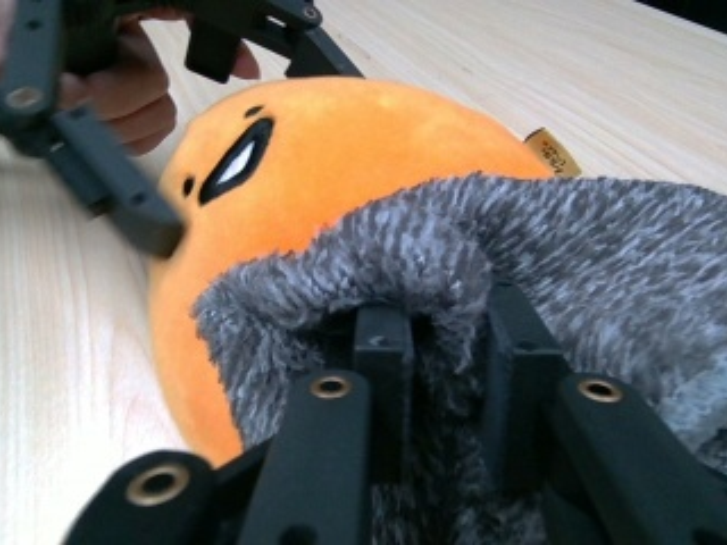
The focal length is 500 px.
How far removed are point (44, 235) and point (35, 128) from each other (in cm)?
12.6

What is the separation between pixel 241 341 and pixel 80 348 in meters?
0.137

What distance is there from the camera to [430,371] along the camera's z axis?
8.5cm

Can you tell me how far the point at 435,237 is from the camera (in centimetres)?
8.8

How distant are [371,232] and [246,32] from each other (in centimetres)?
13.5

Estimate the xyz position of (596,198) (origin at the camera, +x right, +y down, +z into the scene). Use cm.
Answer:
(5.1, -1.6, 10.6)

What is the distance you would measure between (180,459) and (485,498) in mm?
50

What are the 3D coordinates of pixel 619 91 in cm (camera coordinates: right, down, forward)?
(18.7, -13.2, 35.1)

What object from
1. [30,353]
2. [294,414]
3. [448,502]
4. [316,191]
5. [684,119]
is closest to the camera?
[294,414]

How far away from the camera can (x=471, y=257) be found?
0.288 ft

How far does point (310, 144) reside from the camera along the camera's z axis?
123 mm

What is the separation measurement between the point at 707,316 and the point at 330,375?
72 mm

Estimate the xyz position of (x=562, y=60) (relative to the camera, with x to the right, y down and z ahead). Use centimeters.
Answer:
(16.0, -17.1, 38.9)

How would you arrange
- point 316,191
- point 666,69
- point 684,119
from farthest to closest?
point 666,69 > point 684,119 > point 316,191

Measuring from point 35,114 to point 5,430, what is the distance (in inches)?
4.33

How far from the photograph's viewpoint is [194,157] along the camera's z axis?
0.144 m

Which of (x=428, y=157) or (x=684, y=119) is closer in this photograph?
(x=428, y=157)

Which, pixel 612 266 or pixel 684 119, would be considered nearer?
pixel 612 266

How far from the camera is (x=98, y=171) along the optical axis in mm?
141

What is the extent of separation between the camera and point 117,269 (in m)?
0.231

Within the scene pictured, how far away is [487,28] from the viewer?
0.436m

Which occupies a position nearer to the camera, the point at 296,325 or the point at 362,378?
the point at 362,378

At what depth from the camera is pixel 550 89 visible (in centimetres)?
35.3
